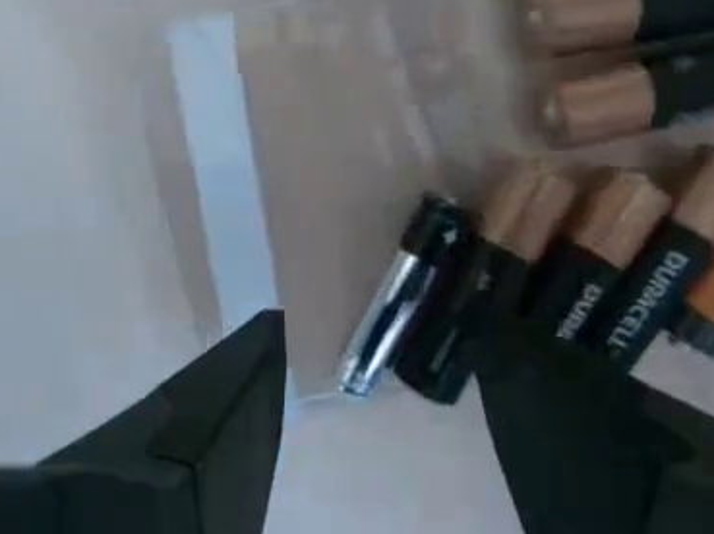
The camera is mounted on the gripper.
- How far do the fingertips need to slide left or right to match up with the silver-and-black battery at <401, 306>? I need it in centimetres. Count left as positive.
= -0.4
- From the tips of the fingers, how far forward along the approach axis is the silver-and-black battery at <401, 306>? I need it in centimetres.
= 1.7
